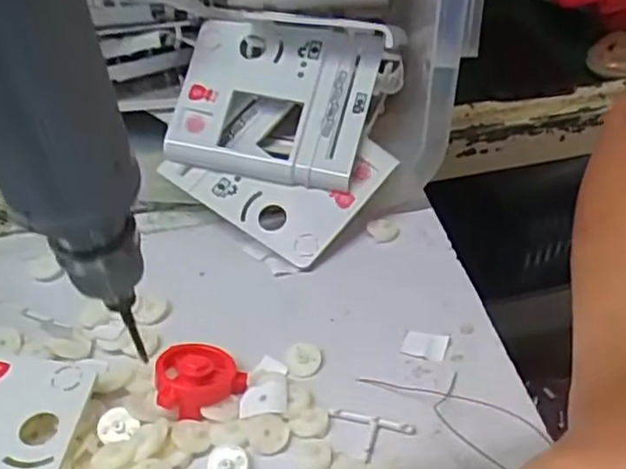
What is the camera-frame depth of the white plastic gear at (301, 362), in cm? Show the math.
Edges: (285, 359), (323, 359)
Real size across the view ~ 2.4 cm
Apparent size = 323 - 285 = 38 px
Focal length ~ 670 px
Distance from the camera = focal length * real size / apparent size = 670 * 2.4 / 38 = 42.3 cm
